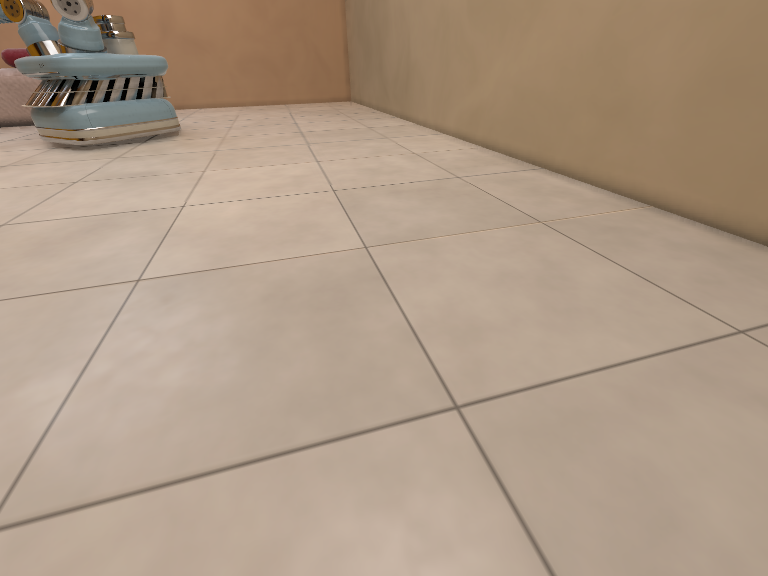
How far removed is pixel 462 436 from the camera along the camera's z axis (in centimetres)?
29.7

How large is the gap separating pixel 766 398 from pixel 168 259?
0.787 meters

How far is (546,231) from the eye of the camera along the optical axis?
0.657 m

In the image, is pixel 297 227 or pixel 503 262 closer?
pixel 503 262

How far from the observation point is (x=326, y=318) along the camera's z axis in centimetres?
44.3

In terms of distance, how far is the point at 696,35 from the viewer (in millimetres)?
630

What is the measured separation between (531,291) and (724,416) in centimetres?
22.9

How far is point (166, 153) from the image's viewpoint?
4.559ft

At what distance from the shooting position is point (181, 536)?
0.238 m

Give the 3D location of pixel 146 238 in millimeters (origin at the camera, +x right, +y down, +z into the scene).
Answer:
(-459, -96, 673)

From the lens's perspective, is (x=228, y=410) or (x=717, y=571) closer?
(x=717, y=571)

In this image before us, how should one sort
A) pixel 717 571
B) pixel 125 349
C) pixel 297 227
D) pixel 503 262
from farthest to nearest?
1. pixel 297 227
2. pixel 503 262
3. pixel 125 349
4. pixel 717 571

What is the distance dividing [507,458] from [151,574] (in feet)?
0.844

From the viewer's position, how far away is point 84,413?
327 millimetres

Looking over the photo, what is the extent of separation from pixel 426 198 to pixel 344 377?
23.18 inches

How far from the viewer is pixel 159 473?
0.906 ft

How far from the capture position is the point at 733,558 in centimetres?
22.0

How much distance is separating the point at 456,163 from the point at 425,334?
87.7 centimetres

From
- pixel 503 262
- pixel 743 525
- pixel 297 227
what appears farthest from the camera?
pixel 297 227

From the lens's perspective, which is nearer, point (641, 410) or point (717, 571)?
point (717, 571)

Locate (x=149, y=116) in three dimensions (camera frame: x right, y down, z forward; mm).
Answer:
(-1108, -811, 1647)

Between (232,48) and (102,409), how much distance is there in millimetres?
3551

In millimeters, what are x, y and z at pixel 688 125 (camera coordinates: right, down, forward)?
(582, -311, 666)
